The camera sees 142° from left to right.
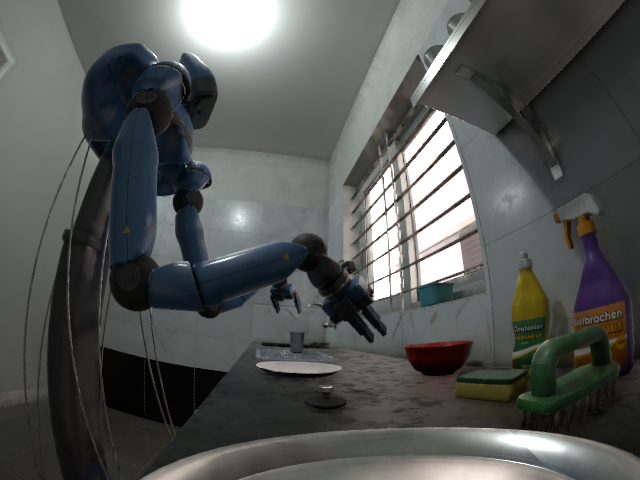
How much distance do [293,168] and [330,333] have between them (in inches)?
62.09

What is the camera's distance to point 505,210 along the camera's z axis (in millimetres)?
493

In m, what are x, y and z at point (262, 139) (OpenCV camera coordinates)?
(-0.546, -0.954, 2.295)

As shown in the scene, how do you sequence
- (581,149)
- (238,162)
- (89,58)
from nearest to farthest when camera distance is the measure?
(581,149), (89,58), (238,162)

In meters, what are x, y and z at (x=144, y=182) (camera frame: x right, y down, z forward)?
(-0.300, -0.098, 0.366)

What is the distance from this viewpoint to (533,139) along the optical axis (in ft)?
1.194

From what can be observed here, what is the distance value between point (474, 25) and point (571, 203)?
1.088ft

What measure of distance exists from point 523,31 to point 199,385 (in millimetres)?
2442

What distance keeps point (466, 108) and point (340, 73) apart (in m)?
1.458

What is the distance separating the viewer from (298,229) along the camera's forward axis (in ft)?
7.475

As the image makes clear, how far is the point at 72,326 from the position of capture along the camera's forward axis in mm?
379

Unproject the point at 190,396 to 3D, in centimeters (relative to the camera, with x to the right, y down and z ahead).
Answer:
(-102.1, 123.3, 160.6)

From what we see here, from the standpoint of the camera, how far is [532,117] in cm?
38.9

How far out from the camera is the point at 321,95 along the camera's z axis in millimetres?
1797

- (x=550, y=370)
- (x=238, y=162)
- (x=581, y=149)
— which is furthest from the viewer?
(x=238, y=162)

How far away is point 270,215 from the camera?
2.265 meters

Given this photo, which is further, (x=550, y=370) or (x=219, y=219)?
(x=219, y=219)

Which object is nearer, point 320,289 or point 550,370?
point 550,370

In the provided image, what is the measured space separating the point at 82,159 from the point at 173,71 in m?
2.139

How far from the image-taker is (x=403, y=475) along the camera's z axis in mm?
116

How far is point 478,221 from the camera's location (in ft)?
1.919

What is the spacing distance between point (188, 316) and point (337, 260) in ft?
4.162
